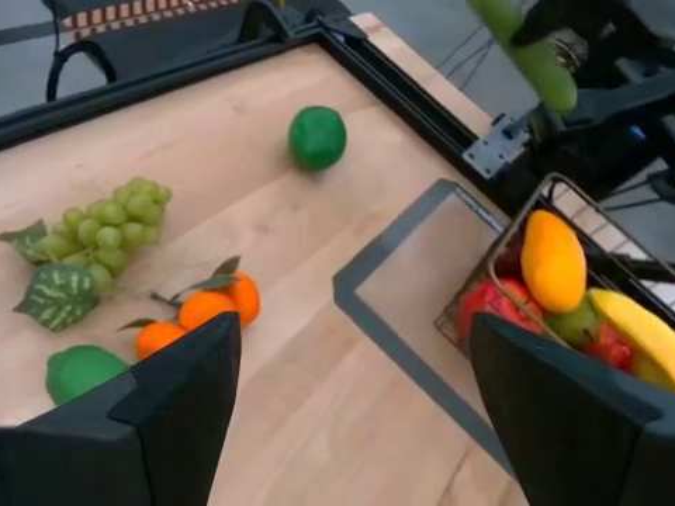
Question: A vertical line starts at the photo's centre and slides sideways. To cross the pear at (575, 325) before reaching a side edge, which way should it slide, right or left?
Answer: Right.

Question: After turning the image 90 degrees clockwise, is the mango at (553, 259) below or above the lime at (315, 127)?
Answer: Below.

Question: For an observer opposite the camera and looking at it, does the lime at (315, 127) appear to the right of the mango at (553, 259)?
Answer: Yes.

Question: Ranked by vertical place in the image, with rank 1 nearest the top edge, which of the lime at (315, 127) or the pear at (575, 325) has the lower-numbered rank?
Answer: The lime.

